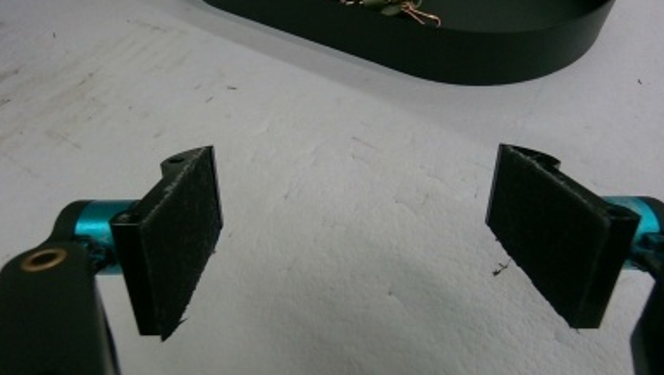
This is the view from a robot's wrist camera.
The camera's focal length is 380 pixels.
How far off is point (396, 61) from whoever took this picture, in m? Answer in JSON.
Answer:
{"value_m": 0.198}
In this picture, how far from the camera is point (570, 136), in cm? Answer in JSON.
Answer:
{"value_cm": 16.7}
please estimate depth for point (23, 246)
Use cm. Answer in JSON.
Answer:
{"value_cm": 15.1}
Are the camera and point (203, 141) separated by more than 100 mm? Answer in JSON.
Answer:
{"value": true}
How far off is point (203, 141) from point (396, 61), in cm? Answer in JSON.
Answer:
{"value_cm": 10.8}
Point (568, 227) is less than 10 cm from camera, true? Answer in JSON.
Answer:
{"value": true}
